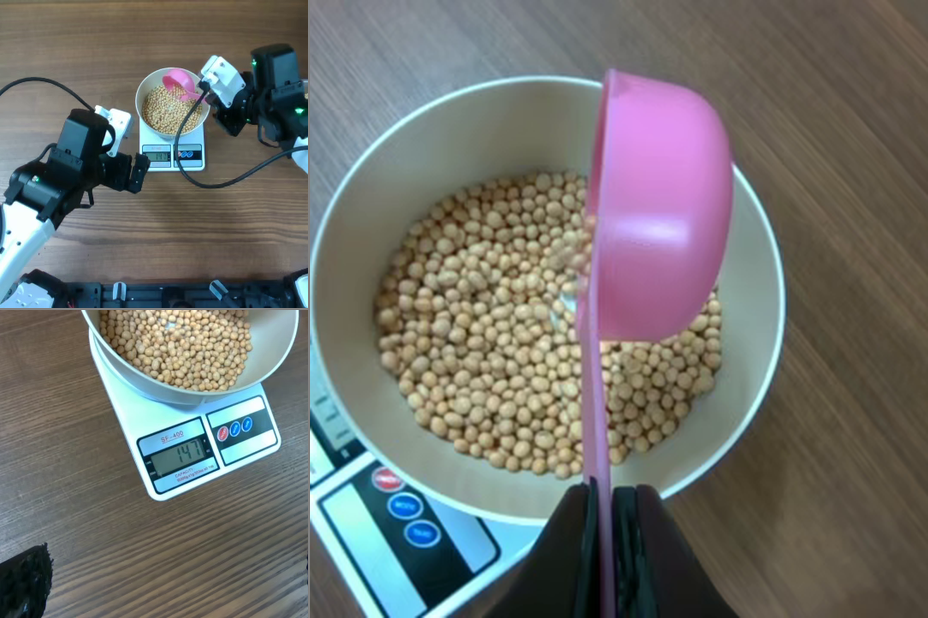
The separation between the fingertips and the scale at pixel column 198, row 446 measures 0.18 m.
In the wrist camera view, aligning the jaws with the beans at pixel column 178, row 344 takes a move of 0.01 m left and 0.06 m up.
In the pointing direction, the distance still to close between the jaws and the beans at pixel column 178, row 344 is 0.19 m.
